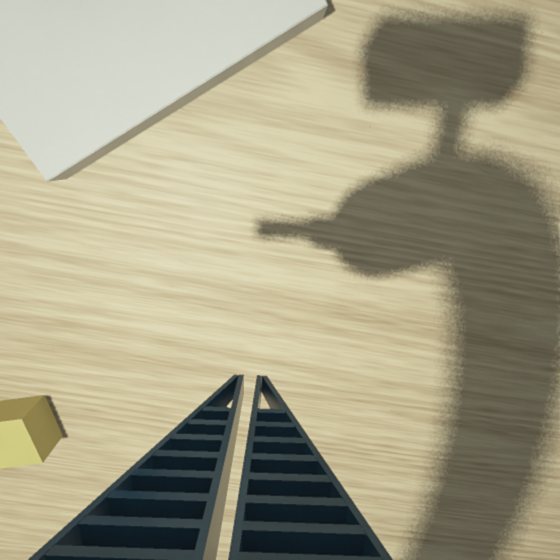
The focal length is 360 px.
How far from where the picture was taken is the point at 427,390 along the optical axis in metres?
0.289

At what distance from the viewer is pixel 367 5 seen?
0.201 m

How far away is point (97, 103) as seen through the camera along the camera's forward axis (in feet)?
0.640

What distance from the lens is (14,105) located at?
195 millimetres

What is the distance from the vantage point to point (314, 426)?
0.300 metres

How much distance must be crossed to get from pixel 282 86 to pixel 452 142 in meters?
0.112

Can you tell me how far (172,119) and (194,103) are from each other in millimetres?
17

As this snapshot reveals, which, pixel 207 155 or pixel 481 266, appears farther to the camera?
pixel 481 266

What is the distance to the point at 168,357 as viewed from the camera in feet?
0.903

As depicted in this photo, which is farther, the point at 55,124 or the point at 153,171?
the point at 153,171

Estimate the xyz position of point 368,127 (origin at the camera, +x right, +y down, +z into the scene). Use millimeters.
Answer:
(55, -95, 222)

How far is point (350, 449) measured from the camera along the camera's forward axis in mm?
309

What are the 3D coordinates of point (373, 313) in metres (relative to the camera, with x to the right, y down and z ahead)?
(0.069, 0.025, 0.265)

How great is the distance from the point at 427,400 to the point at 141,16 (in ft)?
1.053

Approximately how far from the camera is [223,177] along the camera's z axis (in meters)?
0.231

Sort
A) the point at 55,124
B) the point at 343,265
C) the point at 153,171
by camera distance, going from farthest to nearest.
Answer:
the point at 343,265 → the point at 153,171 → the point at 55,124

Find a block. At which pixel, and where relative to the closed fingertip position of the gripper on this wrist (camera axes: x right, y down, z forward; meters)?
(27, 431), offset (-0.176, 0.077, 0.145)
